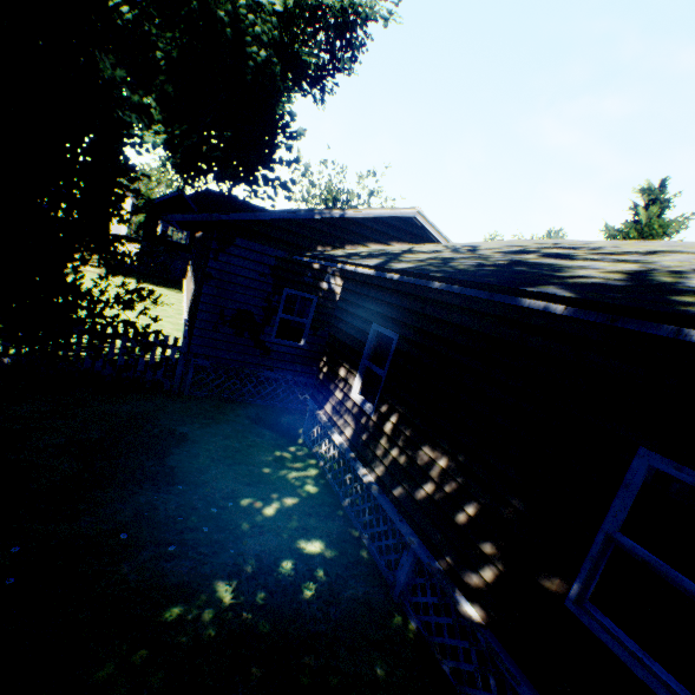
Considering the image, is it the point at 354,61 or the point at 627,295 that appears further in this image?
the point at 354,61

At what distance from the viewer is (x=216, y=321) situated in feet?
33.3

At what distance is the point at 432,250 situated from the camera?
7848 millimetres

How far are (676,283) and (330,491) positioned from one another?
21.7 ft

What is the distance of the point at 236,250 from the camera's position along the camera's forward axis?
9889 mm

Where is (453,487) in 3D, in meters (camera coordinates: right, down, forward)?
(1.37, 1.81, 4.84)

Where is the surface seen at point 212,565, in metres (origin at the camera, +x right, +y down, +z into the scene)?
(-1.85, 3.00, 5.06)

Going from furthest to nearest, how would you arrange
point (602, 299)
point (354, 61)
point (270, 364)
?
point (354, 61), point (270, 364), point (602, 299)

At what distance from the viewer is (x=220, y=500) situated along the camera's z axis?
6.42 meters

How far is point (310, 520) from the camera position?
6624 mm

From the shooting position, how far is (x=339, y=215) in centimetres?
1016

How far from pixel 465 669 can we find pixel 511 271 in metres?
4.48

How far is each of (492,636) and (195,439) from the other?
656 centimetres

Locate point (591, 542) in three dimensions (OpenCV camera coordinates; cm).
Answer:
(215, 171, 332)

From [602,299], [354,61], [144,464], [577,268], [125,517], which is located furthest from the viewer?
[354,61]

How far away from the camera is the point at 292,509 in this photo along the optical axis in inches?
267

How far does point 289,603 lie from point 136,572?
6.50 feet

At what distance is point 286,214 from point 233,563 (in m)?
7.80

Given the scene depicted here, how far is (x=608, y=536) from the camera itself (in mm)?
3250

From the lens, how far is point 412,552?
528 centimetres

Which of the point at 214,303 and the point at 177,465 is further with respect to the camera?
the point at 214,303

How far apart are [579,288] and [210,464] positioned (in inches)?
275

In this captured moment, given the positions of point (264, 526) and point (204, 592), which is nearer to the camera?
point (204, 592)
